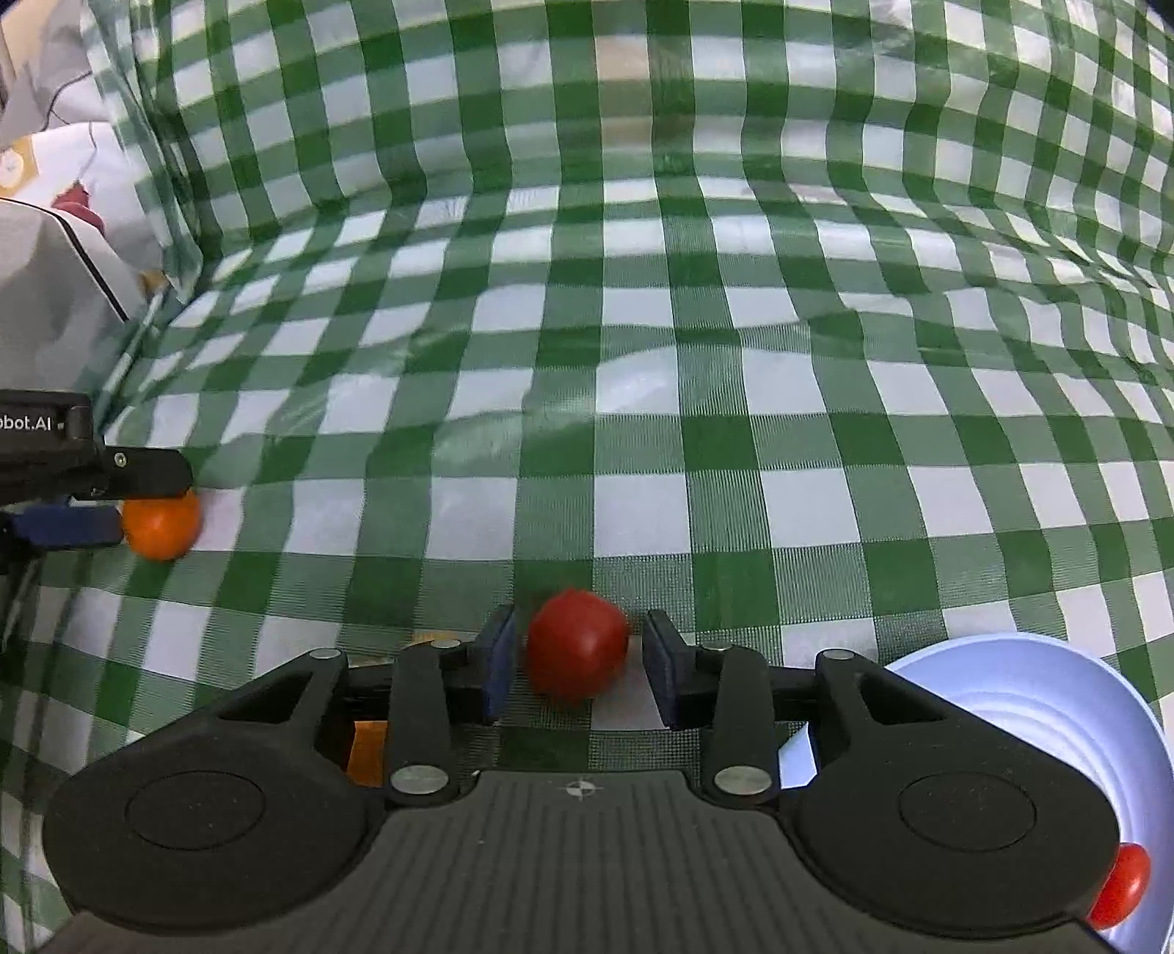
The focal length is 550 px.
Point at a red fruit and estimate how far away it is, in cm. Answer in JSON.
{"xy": [577, 650], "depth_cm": 15.2}
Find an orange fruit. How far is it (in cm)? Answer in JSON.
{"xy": [161, 528], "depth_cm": 18.0}
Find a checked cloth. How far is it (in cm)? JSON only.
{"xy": [776, 326], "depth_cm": 23.5}
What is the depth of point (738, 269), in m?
0.262
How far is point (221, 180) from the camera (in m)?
0.301
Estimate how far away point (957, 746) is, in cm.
5.4
